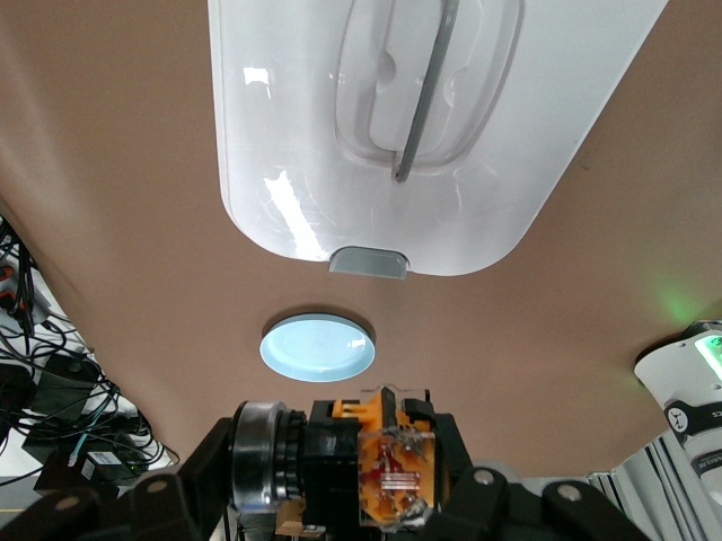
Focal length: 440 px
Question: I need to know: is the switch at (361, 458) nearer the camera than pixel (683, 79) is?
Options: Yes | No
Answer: Yes

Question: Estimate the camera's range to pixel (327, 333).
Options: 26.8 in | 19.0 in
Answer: 26.8 in

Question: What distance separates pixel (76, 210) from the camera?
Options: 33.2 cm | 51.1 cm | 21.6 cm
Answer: 51.1 cm

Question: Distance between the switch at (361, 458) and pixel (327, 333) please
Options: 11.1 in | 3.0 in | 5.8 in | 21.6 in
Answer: 21.6 in

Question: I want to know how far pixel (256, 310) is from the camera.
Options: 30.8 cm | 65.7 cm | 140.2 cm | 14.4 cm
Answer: 65.7 cm

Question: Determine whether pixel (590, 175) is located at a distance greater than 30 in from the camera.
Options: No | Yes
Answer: No

